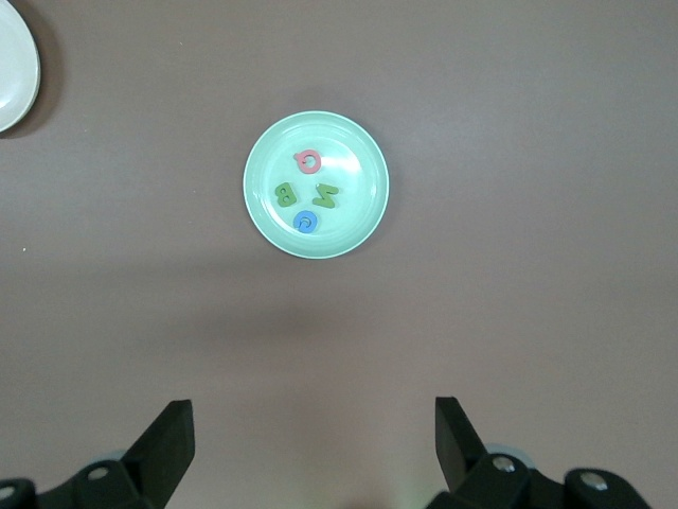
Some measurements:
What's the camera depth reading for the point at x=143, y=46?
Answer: 22.0 inches
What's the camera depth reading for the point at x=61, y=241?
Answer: 23.8 inches
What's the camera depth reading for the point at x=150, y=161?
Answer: 22.9 inches
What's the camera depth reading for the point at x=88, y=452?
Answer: 25.9 inches
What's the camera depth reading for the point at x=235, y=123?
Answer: 22.5 inches
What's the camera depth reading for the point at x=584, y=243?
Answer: 23.0 inches
